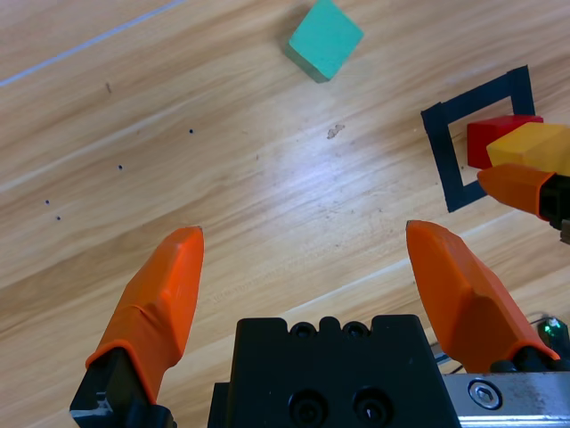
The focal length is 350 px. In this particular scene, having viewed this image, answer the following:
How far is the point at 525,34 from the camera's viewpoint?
29.8 centimetres

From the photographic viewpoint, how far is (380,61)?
291 mm

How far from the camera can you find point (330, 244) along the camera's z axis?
0.337 m

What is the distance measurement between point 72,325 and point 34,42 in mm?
245

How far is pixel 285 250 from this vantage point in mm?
334

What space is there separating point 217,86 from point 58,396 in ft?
1.130

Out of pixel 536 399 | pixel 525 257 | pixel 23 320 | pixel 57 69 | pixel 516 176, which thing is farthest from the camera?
pixel 525 257

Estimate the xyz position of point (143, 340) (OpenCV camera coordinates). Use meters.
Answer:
(-0.038, 0.034, 0.095)

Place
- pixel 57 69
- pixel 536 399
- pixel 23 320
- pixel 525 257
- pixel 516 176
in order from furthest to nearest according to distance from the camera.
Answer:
pixel 525 257
pixel 23 320
pixel 57 69
pixel 516 176
pixel 536 399

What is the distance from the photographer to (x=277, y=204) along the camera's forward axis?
1.047 feet

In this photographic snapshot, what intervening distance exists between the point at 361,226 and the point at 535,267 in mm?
205

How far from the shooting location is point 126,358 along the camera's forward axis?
0.280 feet

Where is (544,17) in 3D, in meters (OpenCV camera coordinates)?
(0.221, -0.169, 0.295)

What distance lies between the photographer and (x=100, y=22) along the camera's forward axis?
261mm

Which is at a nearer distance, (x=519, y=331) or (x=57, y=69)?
(x=519, y=331)

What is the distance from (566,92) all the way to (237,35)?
300 mm

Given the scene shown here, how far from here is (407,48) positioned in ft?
0.953

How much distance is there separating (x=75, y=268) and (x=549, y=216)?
1.206ft

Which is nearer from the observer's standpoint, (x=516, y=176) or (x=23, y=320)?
(x=516, y=176)

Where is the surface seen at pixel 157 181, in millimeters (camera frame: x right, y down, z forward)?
(-109, -30, 301)

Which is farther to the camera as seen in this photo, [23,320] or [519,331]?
[23,320]

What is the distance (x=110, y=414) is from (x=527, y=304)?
1.449 ft

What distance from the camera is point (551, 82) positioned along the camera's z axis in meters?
0.313
